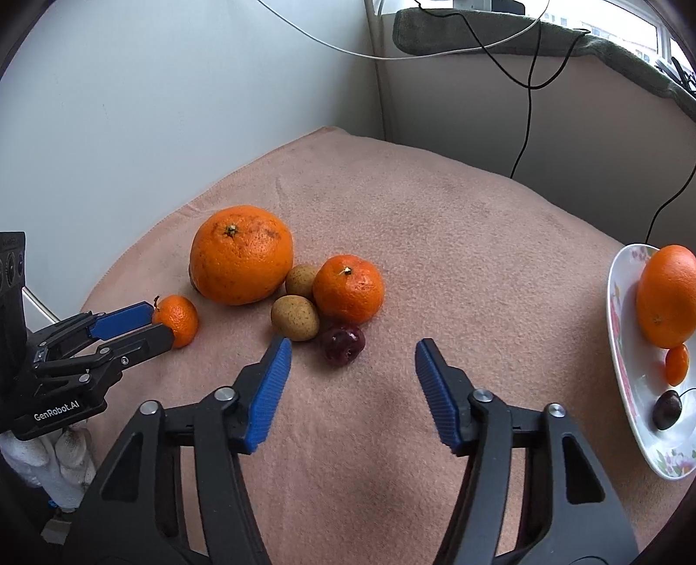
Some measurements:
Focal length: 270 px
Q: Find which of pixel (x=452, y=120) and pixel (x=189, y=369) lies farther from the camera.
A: Pixel (x=452, y=120)
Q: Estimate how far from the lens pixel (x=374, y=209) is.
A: 22.0 centimetres
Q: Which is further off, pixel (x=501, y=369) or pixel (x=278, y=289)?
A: Pixel (x=278, y=289)
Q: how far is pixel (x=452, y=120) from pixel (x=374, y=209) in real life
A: 26.5 centimetres
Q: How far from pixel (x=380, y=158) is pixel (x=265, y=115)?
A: 16.8 centimetres
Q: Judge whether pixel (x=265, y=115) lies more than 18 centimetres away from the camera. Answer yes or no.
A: Yes
